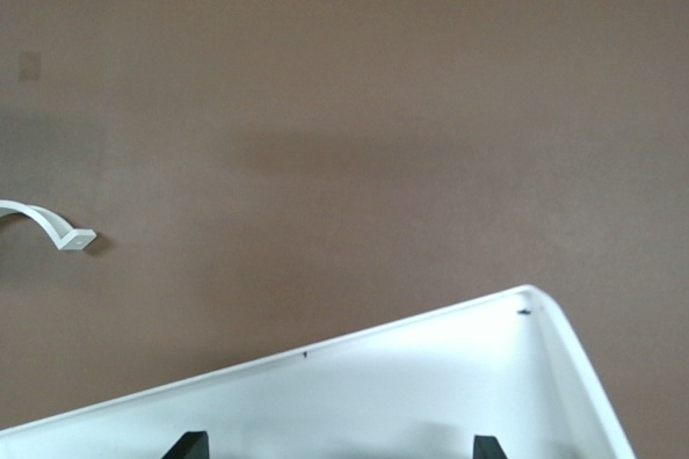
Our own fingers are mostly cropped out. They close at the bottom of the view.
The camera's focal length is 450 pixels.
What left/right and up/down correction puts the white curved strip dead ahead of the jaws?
left by 28.0 cm, up by 6.9 cm
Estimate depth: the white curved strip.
42.6 cm
